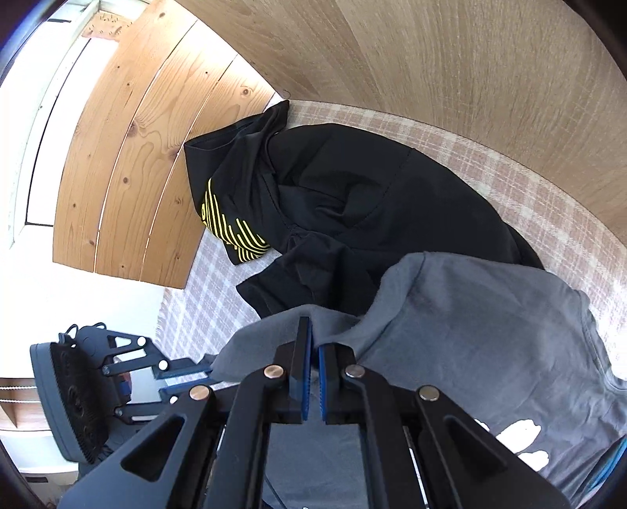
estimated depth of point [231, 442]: 4 cm
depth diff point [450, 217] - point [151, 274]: -17 cm
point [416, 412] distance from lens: 6 cm
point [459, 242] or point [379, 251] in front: Point [459, 242]
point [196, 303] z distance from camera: 36 cm
